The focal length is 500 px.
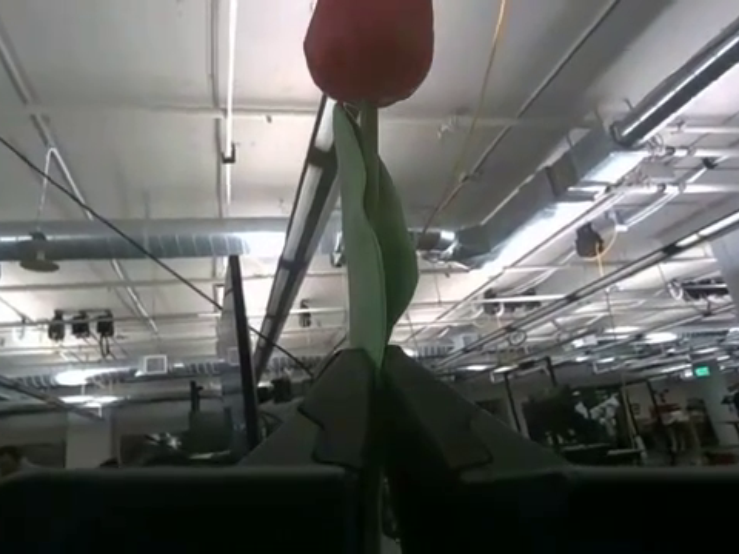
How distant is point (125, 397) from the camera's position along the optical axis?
4.817 m

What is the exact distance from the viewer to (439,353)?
5.516 m

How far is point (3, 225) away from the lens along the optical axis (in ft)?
9.716

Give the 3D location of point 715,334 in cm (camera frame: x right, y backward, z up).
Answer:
(383.0, -587.9, -64.5)

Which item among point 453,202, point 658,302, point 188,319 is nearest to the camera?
point 453,202

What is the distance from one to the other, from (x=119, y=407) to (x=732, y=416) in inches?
246.10

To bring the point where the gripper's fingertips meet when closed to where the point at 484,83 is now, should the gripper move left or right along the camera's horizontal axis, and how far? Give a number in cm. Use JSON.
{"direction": "right", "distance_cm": 65.7}

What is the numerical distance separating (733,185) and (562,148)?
155.3cm

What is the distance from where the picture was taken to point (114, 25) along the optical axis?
7.325 feet

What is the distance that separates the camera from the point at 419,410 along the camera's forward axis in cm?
7.6

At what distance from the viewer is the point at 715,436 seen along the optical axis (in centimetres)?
531.2

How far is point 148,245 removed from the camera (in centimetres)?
326.2

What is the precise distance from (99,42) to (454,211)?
115.36 inches

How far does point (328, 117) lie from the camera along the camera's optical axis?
1864mm

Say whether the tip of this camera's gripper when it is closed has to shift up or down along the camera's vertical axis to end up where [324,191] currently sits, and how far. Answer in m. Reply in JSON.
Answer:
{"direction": "up", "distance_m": 0.418}

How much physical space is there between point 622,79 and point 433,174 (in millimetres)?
1315

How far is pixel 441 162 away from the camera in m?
3.679

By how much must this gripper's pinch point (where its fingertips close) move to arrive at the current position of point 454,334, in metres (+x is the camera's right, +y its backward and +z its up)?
(0.932, -5.532, -0.623)

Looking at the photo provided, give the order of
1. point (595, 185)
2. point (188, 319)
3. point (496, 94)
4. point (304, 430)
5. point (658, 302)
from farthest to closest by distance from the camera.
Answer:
point (658, 302) → point (188, 319) → point (595, 185) → point (496, 94) → point (304, 430)

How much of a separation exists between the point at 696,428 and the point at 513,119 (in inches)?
159.34

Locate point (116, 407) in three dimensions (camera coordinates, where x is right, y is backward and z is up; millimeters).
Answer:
(-2524, -4721, -1298)

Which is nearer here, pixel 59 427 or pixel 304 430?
pixel 304 430

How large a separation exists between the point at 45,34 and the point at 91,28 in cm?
22.2

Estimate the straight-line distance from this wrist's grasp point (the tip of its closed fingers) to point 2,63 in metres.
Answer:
3.044

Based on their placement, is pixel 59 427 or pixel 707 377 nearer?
pixel 59 427

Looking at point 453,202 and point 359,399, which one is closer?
point 359,399

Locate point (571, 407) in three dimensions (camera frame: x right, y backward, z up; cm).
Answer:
(182.5, -468.9, -118.4)
